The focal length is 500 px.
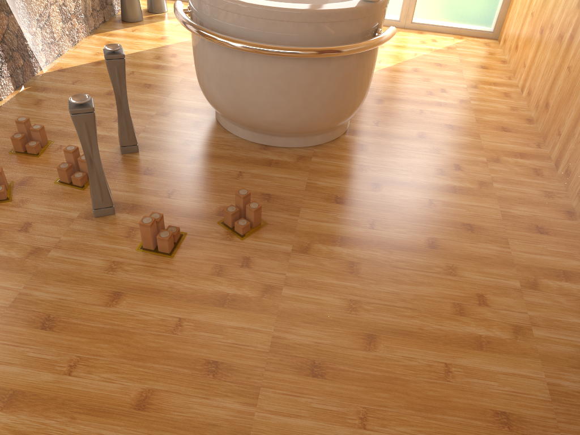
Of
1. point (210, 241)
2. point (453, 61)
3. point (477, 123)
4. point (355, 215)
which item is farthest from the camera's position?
point (453, 61)

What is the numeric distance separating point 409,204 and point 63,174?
4.72ft

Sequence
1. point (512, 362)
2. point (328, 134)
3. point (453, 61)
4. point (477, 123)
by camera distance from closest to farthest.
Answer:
1. point (512, 362)
2. point (328, 134)
3. point (477, 123)
4. point (453, 61)

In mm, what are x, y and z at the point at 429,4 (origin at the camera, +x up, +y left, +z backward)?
(1578, -1033, -3717)

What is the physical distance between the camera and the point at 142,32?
3.39 m

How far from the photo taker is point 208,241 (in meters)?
1.87

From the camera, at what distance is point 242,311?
1.63 meters

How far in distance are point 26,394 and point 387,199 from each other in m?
1.48

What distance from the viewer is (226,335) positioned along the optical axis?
5.09 feet

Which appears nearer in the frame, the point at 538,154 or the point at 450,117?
the point at 538,154

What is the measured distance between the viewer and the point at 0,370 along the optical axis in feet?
4.63

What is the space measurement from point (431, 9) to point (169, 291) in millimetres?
3100

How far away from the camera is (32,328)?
1.52 m

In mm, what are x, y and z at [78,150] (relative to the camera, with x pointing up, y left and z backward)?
(276, 877, -2081)

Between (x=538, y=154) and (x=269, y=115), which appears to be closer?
(x=269, y=115)

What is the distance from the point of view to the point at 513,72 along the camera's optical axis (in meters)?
3.28

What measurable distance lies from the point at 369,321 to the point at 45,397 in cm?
97

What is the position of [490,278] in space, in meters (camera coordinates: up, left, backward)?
(-0.22, -0.73, -1.82)

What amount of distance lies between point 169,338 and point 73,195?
0.84m

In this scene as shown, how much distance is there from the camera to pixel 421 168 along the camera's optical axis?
2.35 meters

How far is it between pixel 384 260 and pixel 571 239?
80 cm

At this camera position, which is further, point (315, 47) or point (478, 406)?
point (315, 47)

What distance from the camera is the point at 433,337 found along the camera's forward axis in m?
1.60
